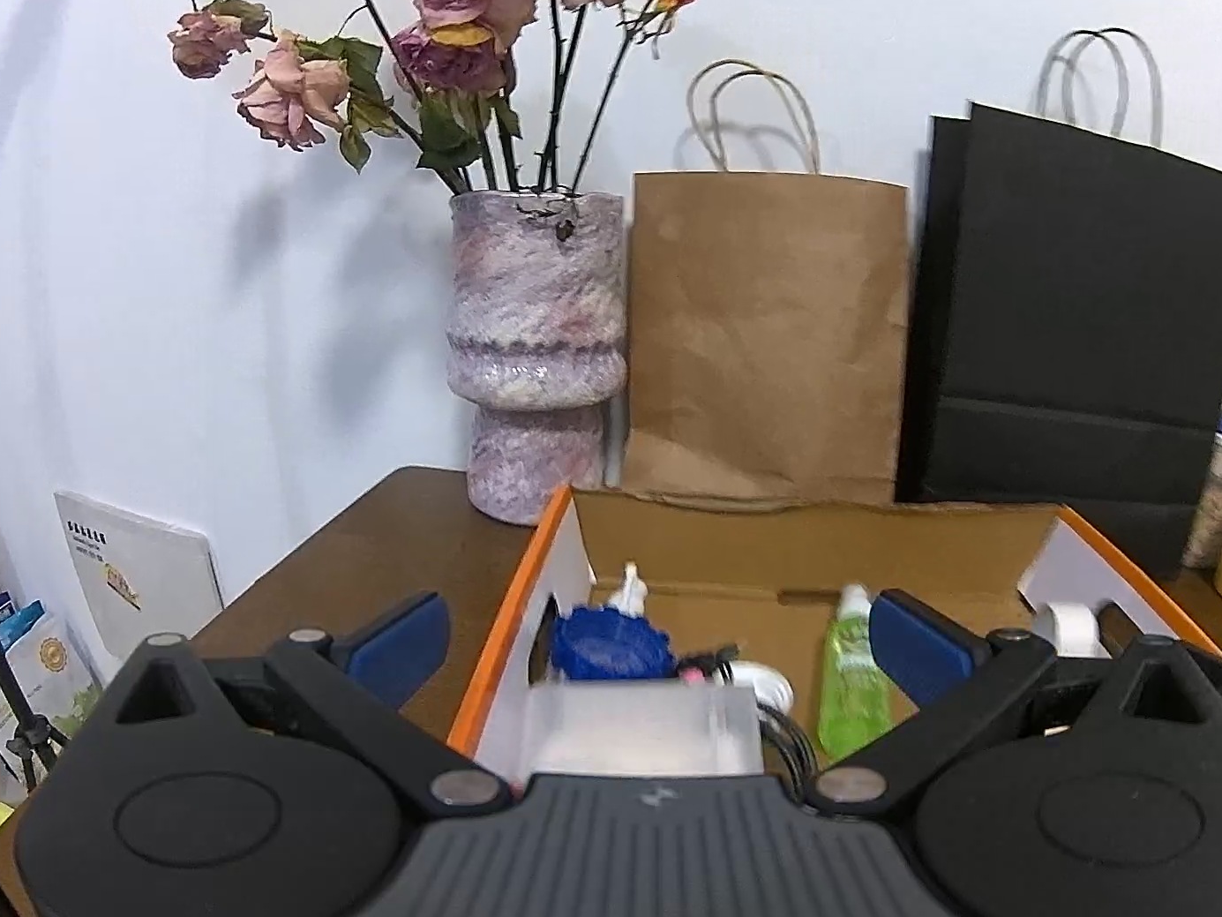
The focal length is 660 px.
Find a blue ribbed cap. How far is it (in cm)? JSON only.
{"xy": [611, 643], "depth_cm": 27.7}
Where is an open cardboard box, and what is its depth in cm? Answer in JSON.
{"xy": [509, 621], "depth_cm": 25.1}
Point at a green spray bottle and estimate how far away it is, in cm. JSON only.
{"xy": [855, 683], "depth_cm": 27.9}
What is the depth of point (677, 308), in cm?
48.5
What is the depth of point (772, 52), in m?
0.459
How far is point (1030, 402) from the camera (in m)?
0.405
